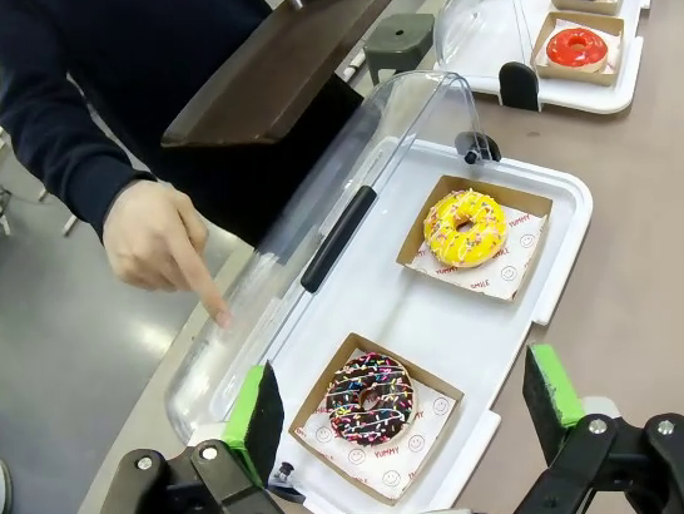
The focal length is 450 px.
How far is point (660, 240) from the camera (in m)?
0.448
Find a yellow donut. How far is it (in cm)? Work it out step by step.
Pixel: (459, 250)
Edges: (434, 251), (498, 205)
Apparent span = sqrt((498 - 434)**2 + (251 - 205)**2) = 79 px
Actual span ~ 8.9 cm
Depth = focal length * actual span / apparent span = 450 * 8.9 / 79 = 50.7 cm
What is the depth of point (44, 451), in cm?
165.7
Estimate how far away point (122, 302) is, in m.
1.971
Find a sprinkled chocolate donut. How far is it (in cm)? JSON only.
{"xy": [375, 379], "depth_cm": 42.9}
